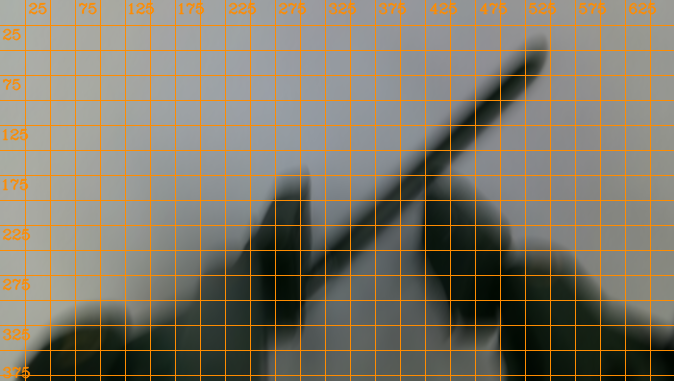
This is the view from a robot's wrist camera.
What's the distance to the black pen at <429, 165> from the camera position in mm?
around 112 millimetres

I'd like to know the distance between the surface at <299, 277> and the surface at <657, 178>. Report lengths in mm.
around 120 millimetres

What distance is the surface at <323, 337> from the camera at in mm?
around 105 millimetres

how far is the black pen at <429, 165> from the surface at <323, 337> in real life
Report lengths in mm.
around 63 millimetres

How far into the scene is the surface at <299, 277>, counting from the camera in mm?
around 77 millimetres

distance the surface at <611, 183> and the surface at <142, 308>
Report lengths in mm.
around 154 millimetres

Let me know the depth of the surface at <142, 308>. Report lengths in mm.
around 106 millimetres

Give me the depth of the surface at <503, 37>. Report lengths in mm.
around 121 millimetres

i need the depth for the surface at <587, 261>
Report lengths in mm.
around 107 millimetres

